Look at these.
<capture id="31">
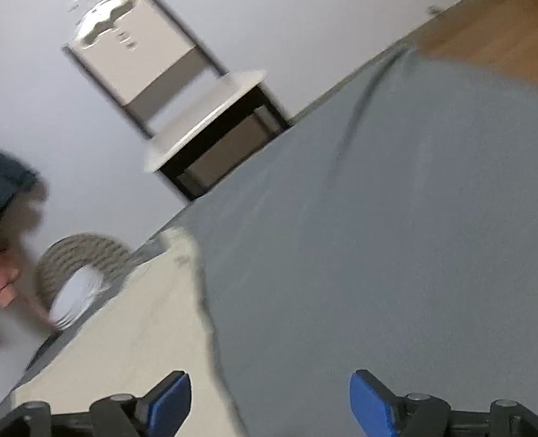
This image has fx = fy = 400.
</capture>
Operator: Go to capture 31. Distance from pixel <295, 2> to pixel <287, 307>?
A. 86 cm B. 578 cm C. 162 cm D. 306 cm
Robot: C. 162 cm
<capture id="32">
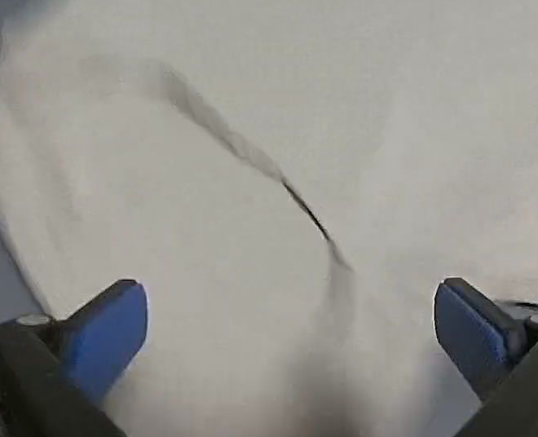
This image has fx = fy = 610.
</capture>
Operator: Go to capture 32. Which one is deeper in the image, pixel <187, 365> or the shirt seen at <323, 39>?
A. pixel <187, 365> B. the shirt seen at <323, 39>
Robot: B. the shirt seen at <323, 39>
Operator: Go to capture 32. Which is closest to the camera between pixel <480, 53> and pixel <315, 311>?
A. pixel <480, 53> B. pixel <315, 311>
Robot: B. pixel <315, 311>
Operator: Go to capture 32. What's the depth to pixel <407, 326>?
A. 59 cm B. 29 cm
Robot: B. 29 cm
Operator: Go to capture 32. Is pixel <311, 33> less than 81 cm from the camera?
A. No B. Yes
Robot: B. Yes
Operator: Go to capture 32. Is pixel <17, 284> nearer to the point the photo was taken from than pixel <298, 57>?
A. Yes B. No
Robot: A. Yes
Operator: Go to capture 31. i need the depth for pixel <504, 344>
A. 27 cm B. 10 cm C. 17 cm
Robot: C. 17 cm
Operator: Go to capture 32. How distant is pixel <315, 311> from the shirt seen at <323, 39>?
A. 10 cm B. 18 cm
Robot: B. 18 cm
